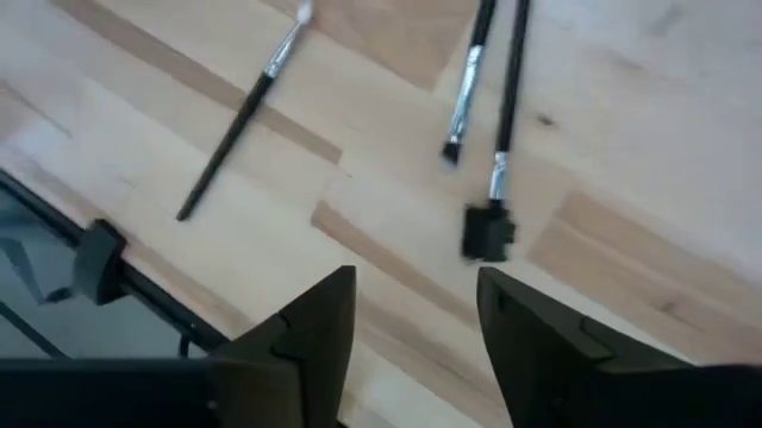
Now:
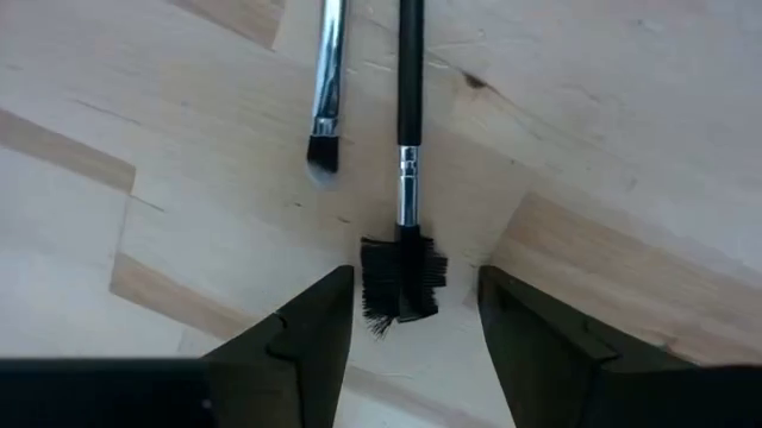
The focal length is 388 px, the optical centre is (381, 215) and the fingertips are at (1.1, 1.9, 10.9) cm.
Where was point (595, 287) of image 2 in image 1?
[614, 258]
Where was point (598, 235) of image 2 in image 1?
[617, 224]
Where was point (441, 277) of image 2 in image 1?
[510, 237]
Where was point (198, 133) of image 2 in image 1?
[384, 136]
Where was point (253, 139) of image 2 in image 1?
[414, 142]
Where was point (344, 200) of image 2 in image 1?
[459, 182]
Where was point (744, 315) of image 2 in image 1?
[721, 292]
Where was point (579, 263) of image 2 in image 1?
[605, 240]
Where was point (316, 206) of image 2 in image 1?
[441, 184]
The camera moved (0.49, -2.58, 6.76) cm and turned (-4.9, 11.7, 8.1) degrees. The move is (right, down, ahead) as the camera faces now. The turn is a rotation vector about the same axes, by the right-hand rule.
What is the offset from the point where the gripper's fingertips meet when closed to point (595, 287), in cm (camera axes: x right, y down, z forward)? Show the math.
In image 1: (614, 258)
Lens distortion: small
With the camera's turn undone = (614, 258) rotated by (4.9, -11.7, -8.1) degrees = (518, 197)
Shift in y = 197 − 287 = -90 px
Pixels from centre = 197 − 215 = -18 px
Depth = (focal length × move down − pixels from centre × move ahead) ÷ shift = (388 × (-2.58) − (-18) × 6.76) ÷ (-90) = (-1001.04 − (-121.68)) ÷ (-90) = -879.36 ÷ (-90) = 9.8 cm
Right of the camera = (x − centre x) × depth ÷ focal length = (595 − 381) × 9.8 ÷ 388 = 5.4 cm
Down from the camera = (y − centre y) × depth ÷ focal length = (287 − 215) × 9.8 ÷ 388 = 1.8 cm
From the fingertips = (right, down, depth) − fingertips = (5.4, 1.8, 9.8) − (1.1, 1.9, 10.9) = (4.3, -0.1, -1.1) cm
If I closed now, would that point be between the fingertips? maybe
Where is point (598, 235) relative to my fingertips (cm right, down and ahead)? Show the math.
In image 1: (617, 224)
Lens distortion: small
With the camera's turn undone = (617, 224) rotated by (4.9, -11.7, -8.1) degrees = (517, 166)
Shift in x = 517 − 598 = -81 px
Pixels from centre = 517 − 381 = 136 px
Depth = (focal length × move right − pixels from centre × move ahead) ÷ shift = (388 × 0.49 − 136 × 6.76) ÷ (-81) = (190.12 − 919.36) ÷ (-81) = -729.24 ÷ (-81) = 9.0 cm
Right of the camera = (x − centre x) × depth ÷ focal length = (598 − 381) × 9.0 ÷ 388 = 5.0 cm
Down from the camera = (y − centre y) × depth ÷ focal length = (235 − 215) × 9.0 ÷ 388 = 0.5 cm
From the fingertips = (right, down, depth) − fingertips = (5.0, 0.5, 9.0) − (1.1, 1.9, 10.9) = (3.9, -1.4, -1.9) cm
If I closed now, would that point be between the fingertips? no
